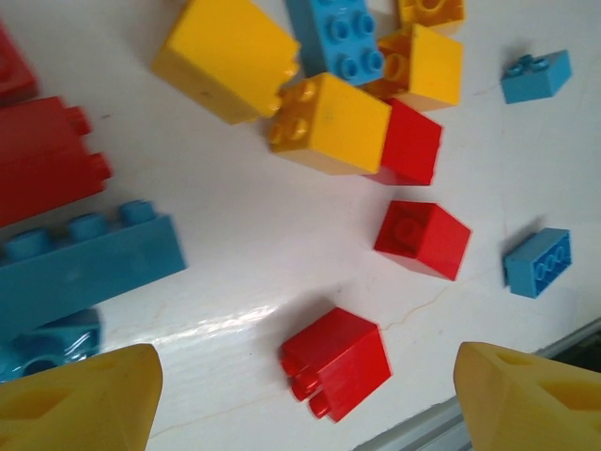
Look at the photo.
Q: Would the blue brick at (537, 262) go between two walls 49 millimeters apart?
A: yes
Q: What's the distance to the yellow brick at (223, 54) from the camera position? Report lengths in millimetres. Leave out the unit.
A: 123
Q: Grasp planning: width of the big red block at (334, 362)? Report lengths in millimetres. Leave out the unit.
A: 51
Q: Please give distance of the blue brick at (537, 262) from the big red block at (334, 362). Report lengths in millimetres. Leave out the unit.
A: 209
